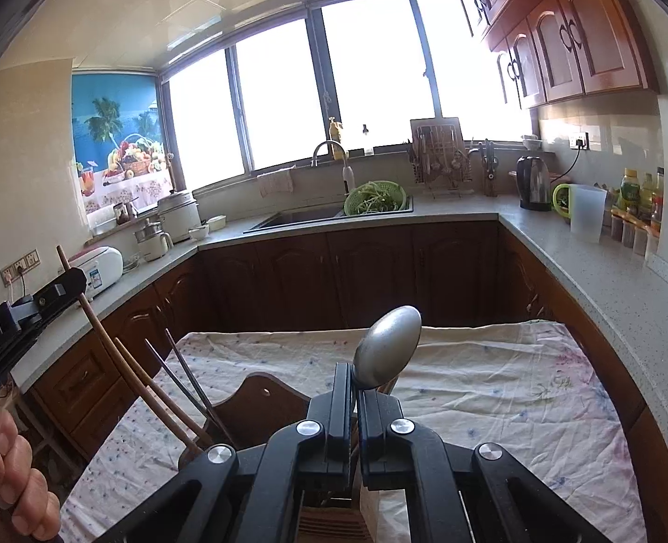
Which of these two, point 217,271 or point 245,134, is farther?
point 245,134

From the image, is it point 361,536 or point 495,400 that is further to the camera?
point 495,400

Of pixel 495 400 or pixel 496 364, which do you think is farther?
pixel 496 364

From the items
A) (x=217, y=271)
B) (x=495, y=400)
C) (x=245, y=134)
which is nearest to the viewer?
(x=495, y=400)

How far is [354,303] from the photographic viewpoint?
1321mm

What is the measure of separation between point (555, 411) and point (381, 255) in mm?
972

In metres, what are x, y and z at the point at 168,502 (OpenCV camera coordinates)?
(-0.041, 0.053, 0.043)

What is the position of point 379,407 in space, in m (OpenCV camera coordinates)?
(0.015, 0.046, 0.088)

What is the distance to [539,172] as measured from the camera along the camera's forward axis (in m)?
0.911

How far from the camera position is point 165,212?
155.1 centimetres

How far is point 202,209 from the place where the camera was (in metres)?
1.986

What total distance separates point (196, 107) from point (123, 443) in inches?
92.13

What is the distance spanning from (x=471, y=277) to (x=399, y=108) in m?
1.151

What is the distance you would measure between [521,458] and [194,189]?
8.054 feet

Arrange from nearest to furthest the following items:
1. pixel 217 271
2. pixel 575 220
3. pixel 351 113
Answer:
pixel 575 220, pixel 217 271, pixel 351 113

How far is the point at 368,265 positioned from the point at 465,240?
422 millimetres

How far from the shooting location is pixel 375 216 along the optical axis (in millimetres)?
1183

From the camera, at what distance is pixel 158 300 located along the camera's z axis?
113.3cm

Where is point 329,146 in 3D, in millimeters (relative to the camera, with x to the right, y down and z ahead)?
(-33, -752, 1610)

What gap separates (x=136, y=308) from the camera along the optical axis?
100.7cm

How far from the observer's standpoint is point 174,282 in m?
1.243

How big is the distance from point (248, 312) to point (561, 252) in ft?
4.661

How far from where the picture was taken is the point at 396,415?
0.275 ft
